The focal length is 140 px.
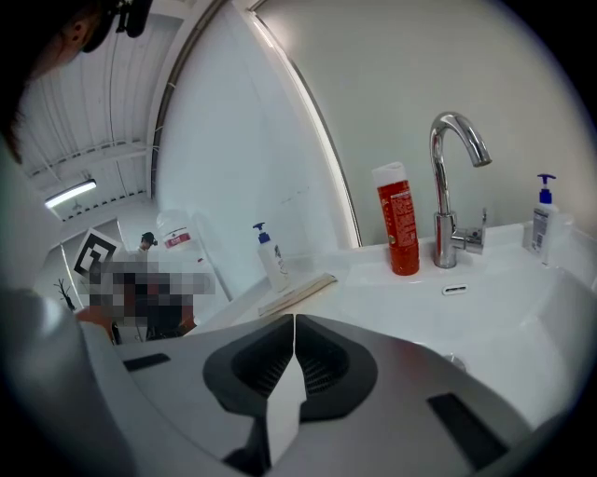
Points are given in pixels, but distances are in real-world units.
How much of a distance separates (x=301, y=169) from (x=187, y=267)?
101.7cm

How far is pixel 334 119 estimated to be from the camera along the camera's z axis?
39.2 centimetres

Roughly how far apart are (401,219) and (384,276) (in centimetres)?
13.1

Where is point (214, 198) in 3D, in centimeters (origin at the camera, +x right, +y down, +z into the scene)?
(-44.5, -23.3, 67.5)

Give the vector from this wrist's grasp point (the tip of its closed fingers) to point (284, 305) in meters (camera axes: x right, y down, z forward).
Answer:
(-0.024, 0.098, 0.214)

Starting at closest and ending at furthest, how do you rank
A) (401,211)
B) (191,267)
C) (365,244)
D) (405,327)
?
(405,327), (401,211), (365,244), (191,267)

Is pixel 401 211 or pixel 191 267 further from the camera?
pixel 191 267

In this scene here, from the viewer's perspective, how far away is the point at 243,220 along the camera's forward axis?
591 millimetres

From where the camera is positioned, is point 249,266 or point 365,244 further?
point 249,266

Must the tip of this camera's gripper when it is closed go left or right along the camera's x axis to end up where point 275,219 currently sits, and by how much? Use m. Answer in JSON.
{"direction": "left", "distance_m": 0.069}

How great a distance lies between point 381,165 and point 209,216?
0.892 metres

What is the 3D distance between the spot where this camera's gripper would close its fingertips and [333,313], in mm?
181

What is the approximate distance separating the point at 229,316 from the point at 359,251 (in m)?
0.382

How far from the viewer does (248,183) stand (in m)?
0.503

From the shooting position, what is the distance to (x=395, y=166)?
189mm

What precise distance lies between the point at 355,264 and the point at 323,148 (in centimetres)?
36.8

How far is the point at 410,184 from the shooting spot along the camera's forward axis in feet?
1.136

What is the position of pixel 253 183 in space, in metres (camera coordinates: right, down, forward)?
(-0.163, -0.221, 0.489)

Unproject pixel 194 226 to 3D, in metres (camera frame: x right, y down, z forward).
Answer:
(-0.780, -0.118, 0.933)

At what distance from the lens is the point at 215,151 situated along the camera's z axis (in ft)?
1.814

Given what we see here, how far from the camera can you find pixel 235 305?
34.7 cm

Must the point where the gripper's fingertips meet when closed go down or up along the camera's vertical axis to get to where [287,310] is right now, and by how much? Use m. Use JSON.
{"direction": "down", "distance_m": 0.102}

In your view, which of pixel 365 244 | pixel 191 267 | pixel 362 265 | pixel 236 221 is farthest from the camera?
pixel 191 267

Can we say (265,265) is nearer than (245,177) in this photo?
Yes

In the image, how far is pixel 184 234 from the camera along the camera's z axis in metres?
0.863

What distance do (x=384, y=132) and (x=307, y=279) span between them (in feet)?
1.688

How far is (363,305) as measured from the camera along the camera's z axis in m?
0.238
